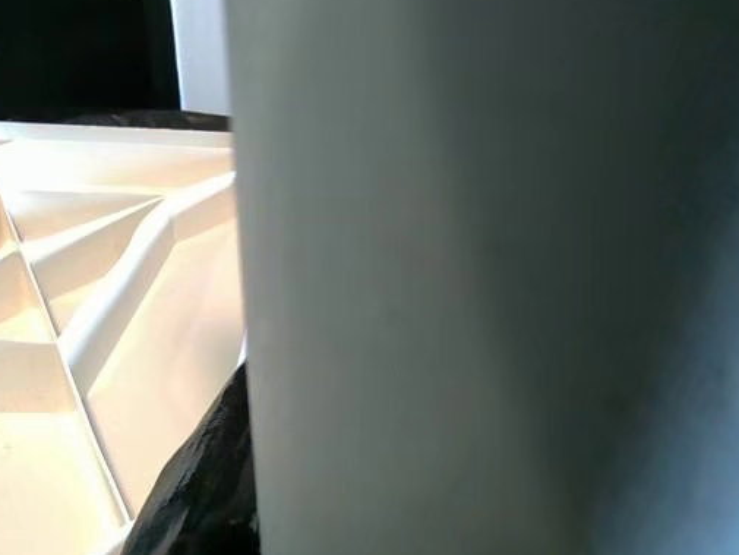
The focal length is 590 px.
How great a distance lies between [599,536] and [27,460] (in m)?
0.219

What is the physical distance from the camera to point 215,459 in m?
0.067

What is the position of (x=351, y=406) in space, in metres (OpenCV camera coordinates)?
(-0.001, 0.010, 0.047)

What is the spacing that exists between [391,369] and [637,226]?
0.065ft

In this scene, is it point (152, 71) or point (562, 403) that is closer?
point (562, 403)

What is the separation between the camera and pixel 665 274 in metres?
0.039

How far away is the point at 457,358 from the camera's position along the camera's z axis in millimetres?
42

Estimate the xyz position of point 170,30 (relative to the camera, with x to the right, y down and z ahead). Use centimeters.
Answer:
(-22.8, -28.3, 68.3)

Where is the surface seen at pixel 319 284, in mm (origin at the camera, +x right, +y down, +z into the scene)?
(-4, 1, 48)

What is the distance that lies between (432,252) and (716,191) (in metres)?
0.019

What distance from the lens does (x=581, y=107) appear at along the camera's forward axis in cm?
3.7

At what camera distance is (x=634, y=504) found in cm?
4.4

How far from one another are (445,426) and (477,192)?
17 mm

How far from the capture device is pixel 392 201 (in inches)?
1.70

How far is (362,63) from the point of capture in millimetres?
43

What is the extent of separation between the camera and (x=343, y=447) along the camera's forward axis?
50 mm

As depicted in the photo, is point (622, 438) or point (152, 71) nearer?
point (622, 438)

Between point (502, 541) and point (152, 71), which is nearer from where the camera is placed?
point (502, 541)

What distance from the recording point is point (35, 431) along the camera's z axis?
8.66 inches
